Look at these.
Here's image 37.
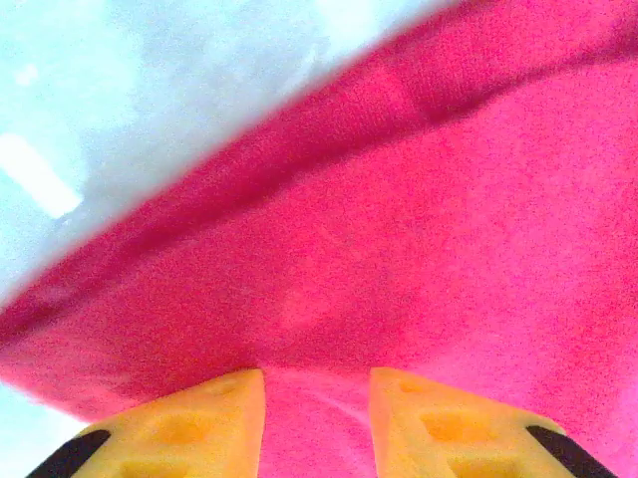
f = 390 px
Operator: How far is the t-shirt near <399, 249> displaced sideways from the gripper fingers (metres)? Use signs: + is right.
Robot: 0.018
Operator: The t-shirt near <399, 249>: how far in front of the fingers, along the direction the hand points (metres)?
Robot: 0.009
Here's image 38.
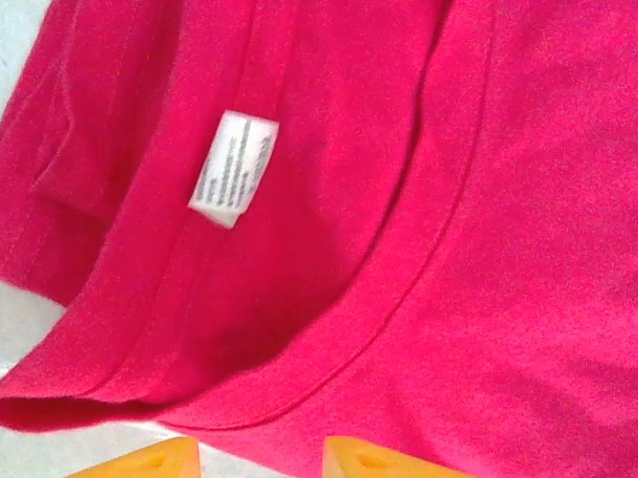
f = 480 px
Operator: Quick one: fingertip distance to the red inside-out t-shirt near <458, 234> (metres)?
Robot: 0.087
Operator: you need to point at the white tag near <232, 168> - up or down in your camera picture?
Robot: up
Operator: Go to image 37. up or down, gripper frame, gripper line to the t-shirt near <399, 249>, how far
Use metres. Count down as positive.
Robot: -0.033
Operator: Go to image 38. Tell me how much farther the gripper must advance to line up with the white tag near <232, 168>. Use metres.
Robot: 0.048
